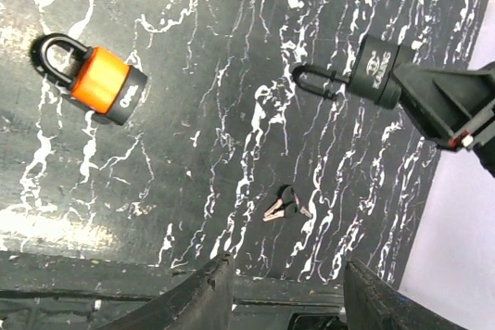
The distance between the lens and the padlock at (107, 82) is 0.297 m.
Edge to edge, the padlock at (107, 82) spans 0.041 m.
